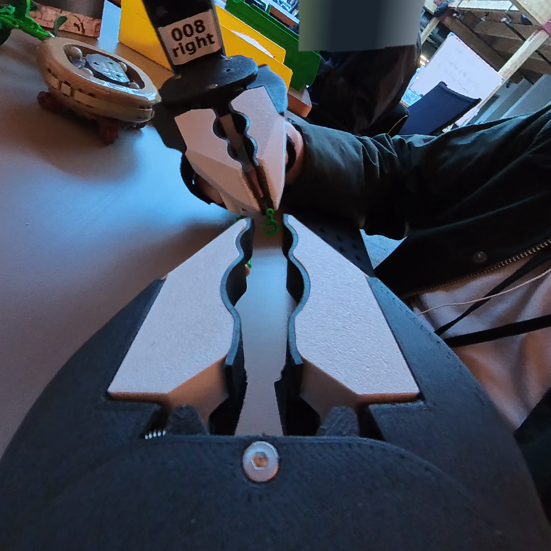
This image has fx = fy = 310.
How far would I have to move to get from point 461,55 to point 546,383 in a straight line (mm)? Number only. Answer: 4214
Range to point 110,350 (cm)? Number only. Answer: 7.5
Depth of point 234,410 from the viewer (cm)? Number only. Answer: 18.8
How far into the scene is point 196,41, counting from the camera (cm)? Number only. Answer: 20.6
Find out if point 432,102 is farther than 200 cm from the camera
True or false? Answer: false
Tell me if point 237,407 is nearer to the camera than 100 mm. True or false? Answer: false
